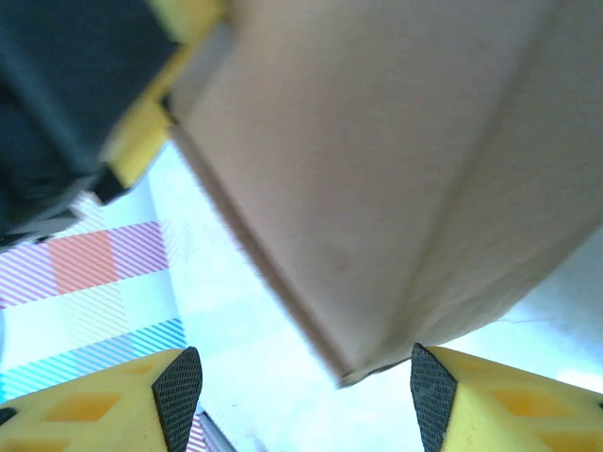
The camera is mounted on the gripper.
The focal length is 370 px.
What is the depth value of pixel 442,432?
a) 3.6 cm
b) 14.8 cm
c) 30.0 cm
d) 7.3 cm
d) 7.3 cm

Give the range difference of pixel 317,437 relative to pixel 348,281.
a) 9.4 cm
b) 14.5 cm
b) 14.5 cm

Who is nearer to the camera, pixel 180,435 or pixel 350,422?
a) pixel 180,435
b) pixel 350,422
a) pixel 180,435

